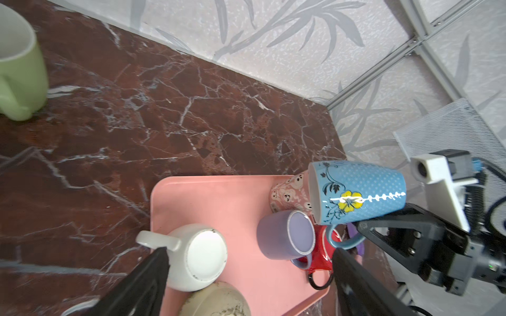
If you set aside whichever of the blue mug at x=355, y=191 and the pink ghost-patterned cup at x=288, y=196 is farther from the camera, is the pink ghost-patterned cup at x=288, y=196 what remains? No
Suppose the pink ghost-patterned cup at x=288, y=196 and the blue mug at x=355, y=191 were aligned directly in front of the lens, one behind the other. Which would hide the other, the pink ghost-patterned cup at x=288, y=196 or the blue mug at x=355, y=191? The blue mug
